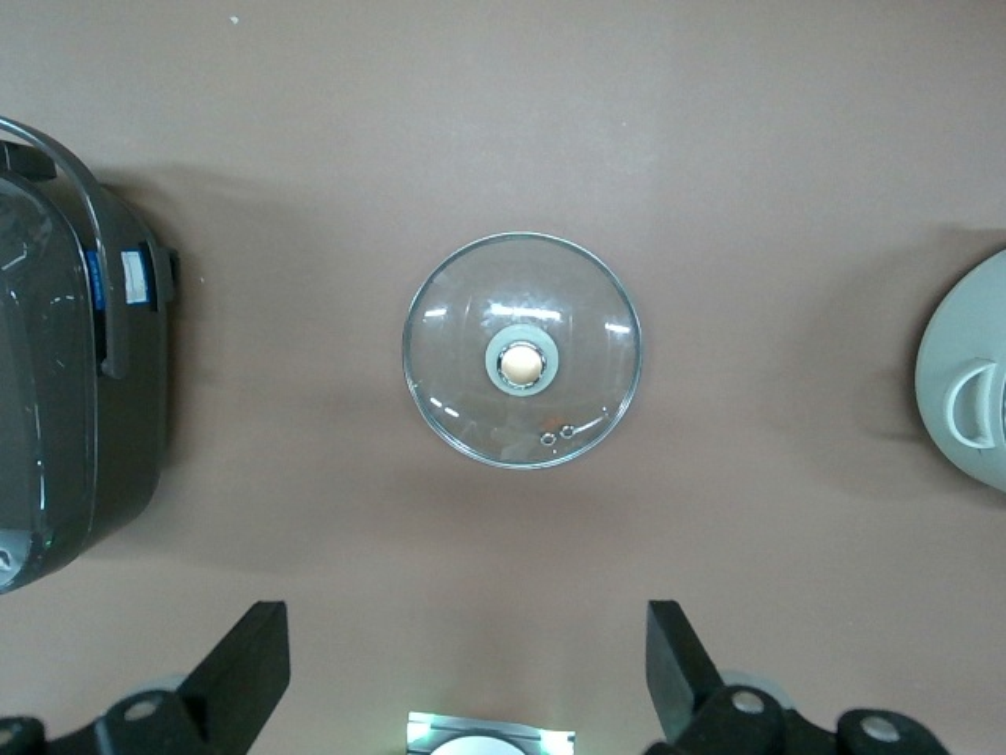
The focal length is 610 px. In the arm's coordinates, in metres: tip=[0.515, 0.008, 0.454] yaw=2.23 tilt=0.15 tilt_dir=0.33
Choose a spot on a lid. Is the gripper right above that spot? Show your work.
Lid: at (522, 351)
Spot straight below the gripper: (518, 348)
Offset right in the image ≈ 0.004 m
Offset up in the image ≈ -0.003 m
Image right, in the arm's axes = (cos(yaw), sin(yaw)) = (cos(2.23), sin(2.23)) = (-0.612, 0.790)
Image up, in the arm's axes = (-sin(yaw), cos(yaw)) = (-0.790, -0.612)
Move = offset right · image right + offset up · image up = 0.004 · (-0.612, 0.790) + (-0.003) · (-0.790, -0.612) = (0.000, 0.005) m
New position = tip + move = (0.515, 0.008) + (0.000, 0.005) = (0.515, 0.013) m
Length of the move = √(0.000² + 0.005²) = 0.005 m
Lined up (within 0.02 m)? 0.005 < 0.02, so yes
